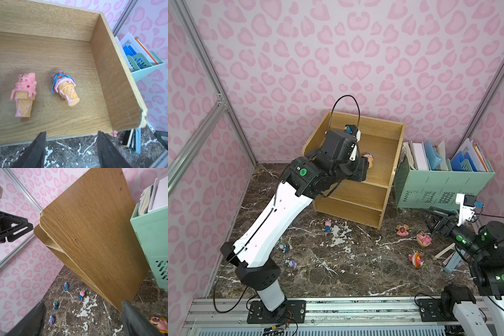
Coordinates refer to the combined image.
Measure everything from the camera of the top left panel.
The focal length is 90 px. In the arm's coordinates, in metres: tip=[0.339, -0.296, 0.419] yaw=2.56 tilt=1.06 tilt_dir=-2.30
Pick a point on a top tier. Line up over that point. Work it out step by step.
Top tier: pixel (42, 55)
Where the gripper would land: (59, 141)
Offset right in the image ~ -0.057 m
Offset up in the image ~ 0.180 m
Image right, in the arm's axes = (cos(yaw), sin(yaw)) = (cos(2.56), sin(2.56)) = (-0.836, 0.549)
Image up, in the arm's axes = (-sin(yaw), cos(yaw)) = (-0.549, -0.836)
Move = offset right * image right + offset up * image up = -0.057 * (-0.836, 0.549) + 0.180 * (-0.549, -0.836) = (-0.051, -0.182) m
Goal = tip + move = (0.339, -0.296) + (-0.051, -0.182) = (0.288, -0.478) m
Distance to move = sqrt((-0.051)**2 + (-0.182)**2) = 0.189 m
Already lined up (within 0.02 m)? 0.189 >= 0.02, so no
